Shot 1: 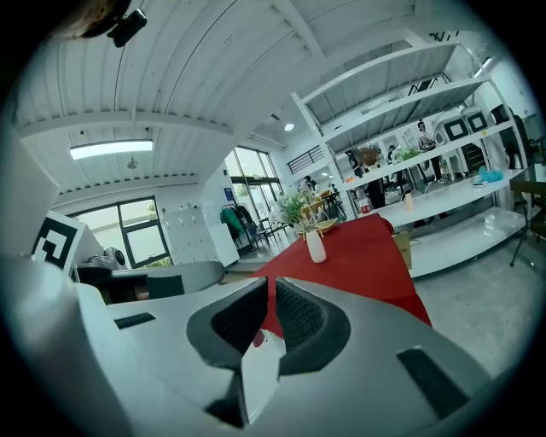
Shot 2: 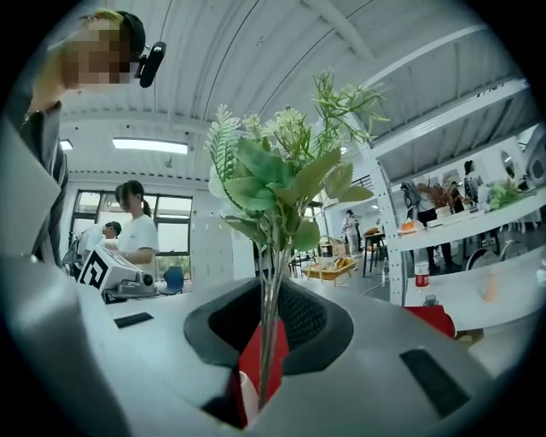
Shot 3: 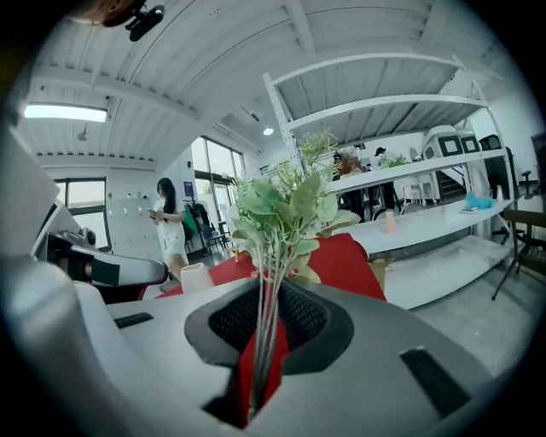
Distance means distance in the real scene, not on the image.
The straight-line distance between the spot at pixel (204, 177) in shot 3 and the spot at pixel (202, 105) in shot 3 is 2.9 meters.
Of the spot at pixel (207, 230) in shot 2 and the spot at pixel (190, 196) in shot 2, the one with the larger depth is the spot at pixel (190, 196) in shot 2.
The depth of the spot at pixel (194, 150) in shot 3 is 3.7 meters.
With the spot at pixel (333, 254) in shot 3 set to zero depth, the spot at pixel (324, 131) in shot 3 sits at 0.4 meters.
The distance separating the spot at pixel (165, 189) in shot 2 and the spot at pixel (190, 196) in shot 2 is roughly 0.7 meters.
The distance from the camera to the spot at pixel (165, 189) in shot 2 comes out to 2.8 meters.
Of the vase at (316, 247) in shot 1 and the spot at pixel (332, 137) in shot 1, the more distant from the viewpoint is the spot at pixel (332, 137) in shot 1.
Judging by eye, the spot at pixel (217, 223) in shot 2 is 2.8 meters from the camera.
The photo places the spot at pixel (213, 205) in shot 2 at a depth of 3.2 meters.
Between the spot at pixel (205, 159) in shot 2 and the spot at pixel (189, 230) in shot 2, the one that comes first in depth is the spot at pixel (205, 159) in shot 2.
